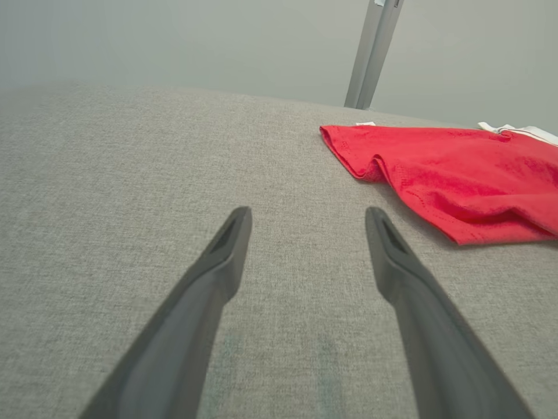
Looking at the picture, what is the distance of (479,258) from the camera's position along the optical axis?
0.193 meters

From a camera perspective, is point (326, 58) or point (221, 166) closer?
point (221, 166)

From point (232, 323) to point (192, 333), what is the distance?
8.9 centimetres

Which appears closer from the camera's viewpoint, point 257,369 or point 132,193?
point 257,369

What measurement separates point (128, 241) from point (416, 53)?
2.305 feet

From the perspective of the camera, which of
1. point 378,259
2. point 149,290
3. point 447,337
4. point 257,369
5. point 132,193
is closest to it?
point 447,337

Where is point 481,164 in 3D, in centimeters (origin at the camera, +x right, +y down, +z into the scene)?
(19.6, -4.3, 25.8)

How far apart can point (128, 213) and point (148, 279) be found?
0.055 meters

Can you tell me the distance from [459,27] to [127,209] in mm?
736

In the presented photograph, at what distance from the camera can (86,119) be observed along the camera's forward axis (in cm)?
28.3

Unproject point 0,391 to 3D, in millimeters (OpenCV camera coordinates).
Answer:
(-121, 79, 125)

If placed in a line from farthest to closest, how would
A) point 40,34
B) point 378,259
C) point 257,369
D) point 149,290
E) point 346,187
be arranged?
point 40,34 > point 346,187 > point 149,290 > point 257,369 > point 378,259

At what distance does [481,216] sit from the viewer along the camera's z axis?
20.1 cm

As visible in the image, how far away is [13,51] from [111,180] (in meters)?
0.691

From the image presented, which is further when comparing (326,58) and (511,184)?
(326,58)

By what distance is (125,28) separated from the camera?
23.12 inches

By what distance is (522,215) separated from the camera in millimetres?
196

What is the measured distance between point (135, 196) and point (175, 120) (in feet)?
0.383

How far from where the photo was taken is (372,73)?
0.645 meters

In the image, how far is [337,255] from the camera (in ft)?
0.607

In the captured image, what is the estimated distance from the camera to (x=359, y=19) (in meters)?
0.565

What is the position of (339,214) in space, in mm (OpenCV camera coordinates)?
(45, 4, 210)

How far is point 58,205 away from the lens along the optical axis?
0.647 ft
